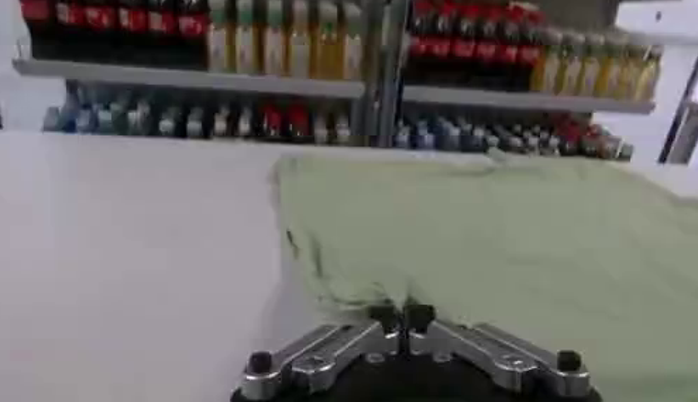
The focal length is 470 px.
What's the camera's distance to the point at column 88, row 51?
=> Its depth is about 1.22 m.
Depth estimate for the point at column 487, row 165, please.
=> About 0.65 m.
Report the point-to-point distance between the point at column 114, row 257 and the point at column 88, row 51.
=> It comes to 1.05 m.
How big is the depth gap between the point at column 185, row 130 and the point at column 114, row 257?
=> Looks like 0.98 m.
So which is further, the point at column 497, row 264 or the point at column 277, row 123?
=> The point at column 277, row 123, I'd say.
What depth does the camera see the point at column 395, row 122 at?
=> It's 1.35 m away.
What is the Euclidean distance between the point at column 497, row 264 and the point at column 487, row 165?
=> About 0.25 m apart.
In three-dimensional space, how far apart are the point at column 395, row 122 and the point at column 185, row 130?
=> About 0.61 m, straight-line.
